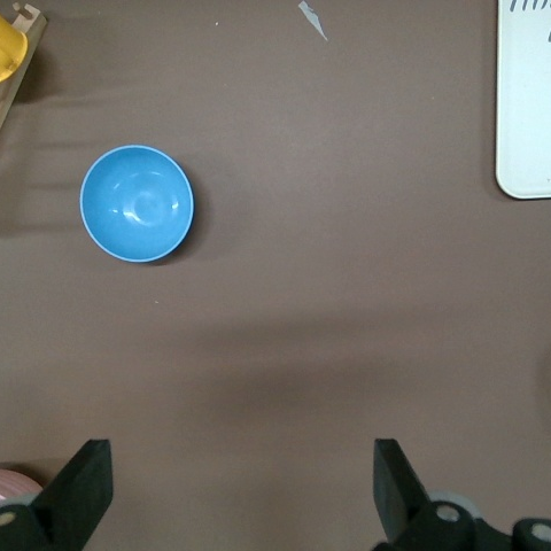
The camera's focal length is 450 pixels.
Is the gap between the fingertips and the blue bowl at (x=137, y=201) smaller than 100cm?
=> yes
